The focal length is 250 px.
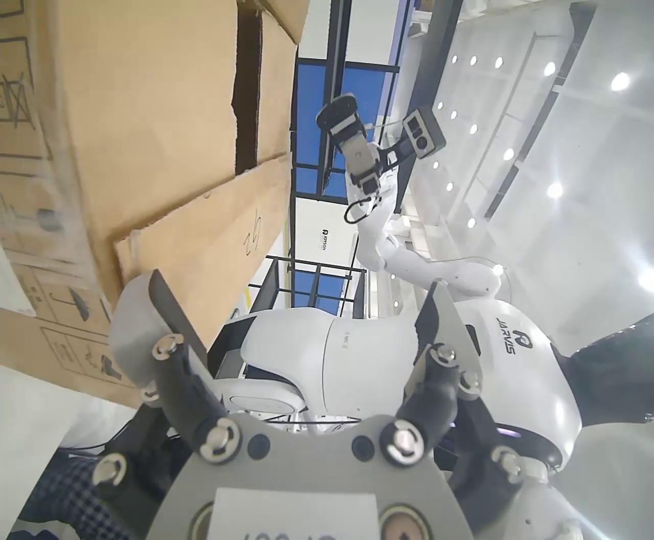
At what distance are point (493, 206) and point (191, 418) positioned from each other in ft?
17.592

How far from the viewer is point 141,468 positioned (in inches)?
2.48

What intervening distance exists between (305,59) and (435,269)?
2.785 meters

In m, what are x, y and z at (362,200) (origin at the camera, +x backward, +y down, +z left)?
(-0.439, -0.132, -0.090)

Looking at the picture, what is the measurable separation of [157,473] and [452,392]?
0.298 ft

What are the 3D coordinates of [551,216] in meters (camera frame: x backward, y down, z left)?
(-3.263, -0.820, -3.372)

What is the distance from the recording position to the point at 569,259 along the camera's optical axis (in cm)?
302.1

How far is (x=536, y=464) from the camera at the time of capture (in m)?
0.322

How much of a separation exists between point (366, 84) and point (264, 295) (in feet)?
7.839

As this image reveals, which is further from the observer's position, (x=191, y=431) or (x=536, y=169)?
(x=536, y=169)

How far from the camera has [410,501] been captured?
46 millimetres

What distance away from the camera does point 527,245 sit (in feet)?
11.850

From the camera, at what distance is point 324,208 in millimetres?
3258

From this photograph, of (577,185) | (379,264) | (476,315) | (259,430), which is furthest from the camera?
(577,185)

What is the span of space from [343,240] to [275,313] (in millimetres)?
2996

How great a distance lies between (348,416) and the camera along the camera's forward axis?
0.486 m

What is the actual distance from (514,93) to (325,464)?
5.607 meters

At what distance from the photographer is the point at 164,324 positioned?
8.0 cm

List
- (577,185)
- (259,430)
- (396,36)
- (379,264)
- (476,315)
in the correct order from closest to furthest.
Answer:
1. (259,430)
2. (476,315)
3. (379,264)
4. (396,36)
5. (577,185)

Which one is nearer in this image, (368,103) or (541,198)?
(368,103)

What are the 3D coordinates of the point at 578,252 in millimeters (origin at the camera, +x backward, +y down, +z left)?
(-2915, -279, -3412)

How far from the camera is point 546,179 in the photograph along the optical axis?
329.8 cm

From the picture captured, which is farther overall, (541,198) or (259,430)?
(541,198)
